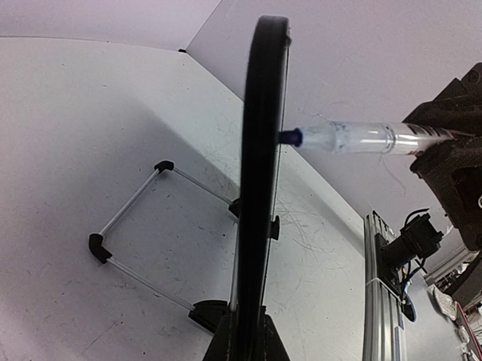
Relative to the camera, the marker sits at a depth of 6.8 cm.
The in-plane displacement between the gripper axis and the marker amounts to 3.5 cm right and 7.0 cm up.
